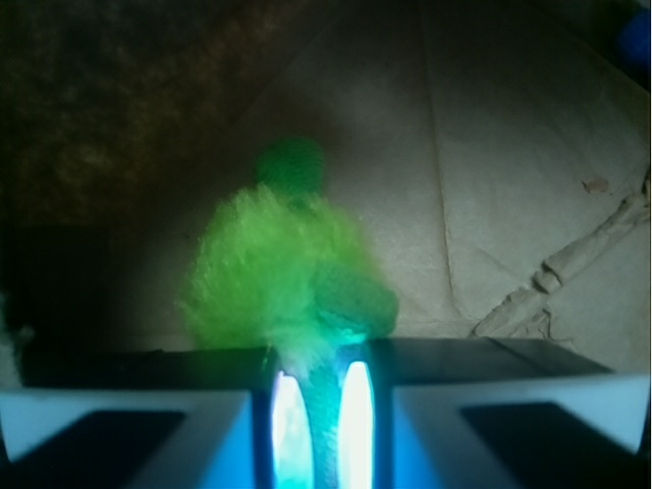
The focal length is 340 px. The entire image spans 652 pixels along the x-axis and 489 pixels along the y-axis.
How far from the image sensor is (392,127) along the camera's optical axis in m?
0.091

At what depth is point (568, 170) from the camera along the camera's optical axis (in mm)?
85

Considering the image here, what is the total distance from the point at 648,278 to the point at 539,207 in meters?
0.035

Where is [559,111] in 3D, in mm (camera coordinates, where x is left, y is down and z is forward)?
(-69, -38, 87)

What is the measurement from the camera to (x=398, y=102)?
92 mm

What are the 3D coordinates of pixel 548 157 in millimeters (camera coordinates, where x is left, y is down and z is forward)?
(-64, -25, 86)

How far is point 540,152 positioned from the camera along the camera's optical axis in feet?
0.283

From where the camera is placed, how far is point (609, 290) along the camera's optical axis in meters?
0.080

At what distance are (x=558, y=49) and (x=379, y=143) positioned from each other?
62mm

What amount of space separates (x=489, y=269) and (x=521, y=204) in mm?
19

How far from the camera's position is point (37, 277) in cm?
9.4

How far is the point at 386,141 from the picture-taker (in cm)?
9.1

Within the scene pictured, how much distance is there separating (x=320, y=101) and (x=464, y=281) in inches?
2.45

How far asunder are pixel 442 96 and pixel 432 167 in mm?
21

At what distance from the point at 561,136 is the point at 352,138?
5.7 centimetres

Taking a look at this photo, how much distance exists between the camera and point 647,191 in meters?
0.082

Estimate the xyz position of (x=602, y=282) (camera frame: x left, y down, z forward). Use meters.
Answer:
(-0.075, 0.008, 0.080)

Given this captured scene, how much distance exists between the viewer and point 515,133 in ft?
0.287
